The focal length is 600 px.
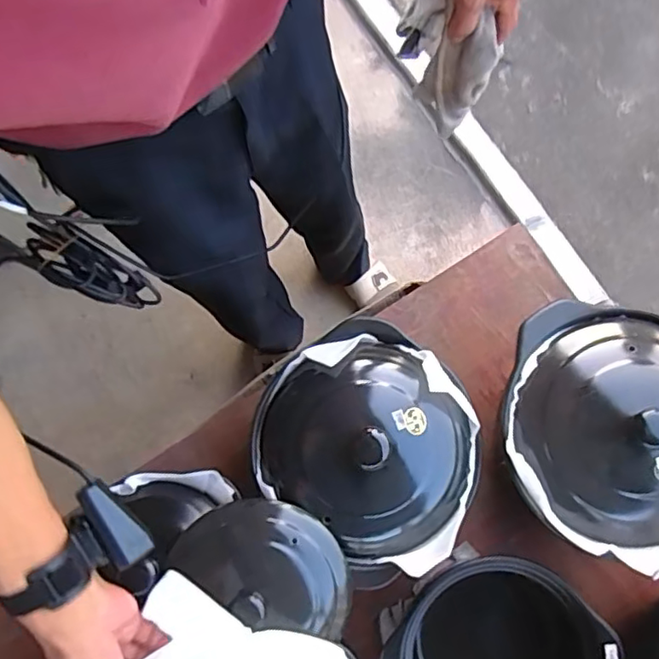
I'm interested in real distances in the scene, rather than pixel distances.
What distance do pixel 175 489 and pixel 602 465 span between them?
0.47m

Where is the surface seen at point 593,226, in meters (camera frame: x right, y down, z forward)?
(0.615, -0.239, 1.364)

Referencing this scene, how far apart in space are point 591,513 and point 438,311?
32.6cm

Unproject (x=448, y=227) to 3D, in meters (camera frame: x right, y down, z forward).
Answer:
(0.279, -0.237, 1.388)

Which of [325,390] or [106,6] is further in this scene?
[325,390]

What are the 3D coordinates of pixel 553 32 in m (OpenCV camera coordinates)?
(0.540, -0.710, 1.428)

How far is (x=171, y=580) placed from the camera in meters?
0.54

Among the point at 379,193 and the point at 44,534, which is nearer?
the point at 44,534

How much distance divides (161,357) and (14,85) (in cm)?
117.0

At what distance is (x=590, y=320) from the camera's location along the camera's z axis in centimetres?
68.7

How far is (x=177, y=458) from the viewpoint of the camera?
2.511 feet

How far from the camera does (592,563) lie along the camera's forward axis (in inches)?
29.76

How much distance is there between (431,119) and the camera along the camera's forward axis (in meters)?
1.42

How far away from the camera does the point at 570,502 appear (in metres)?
0.63

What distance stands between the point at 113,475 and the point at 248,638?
0.79m

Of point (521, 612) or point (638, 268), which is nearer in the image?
point (521, 612)

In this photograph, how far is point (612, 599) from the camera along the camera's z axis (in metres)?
0.74

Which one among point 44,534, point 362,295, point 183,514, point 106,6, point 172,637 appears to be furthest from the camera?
point 362,295

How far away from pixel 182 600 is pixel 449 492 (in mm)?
296

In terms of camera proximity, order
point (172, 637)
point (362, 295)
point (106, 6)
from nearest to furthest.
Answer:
point (106, 6) < point (172, 637) < point (362, 295)

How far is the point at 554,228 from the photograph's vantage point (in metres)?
1.36

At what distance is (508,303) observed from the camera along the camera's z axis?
807 millimetres

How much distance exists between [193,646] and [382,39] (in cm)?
136.1
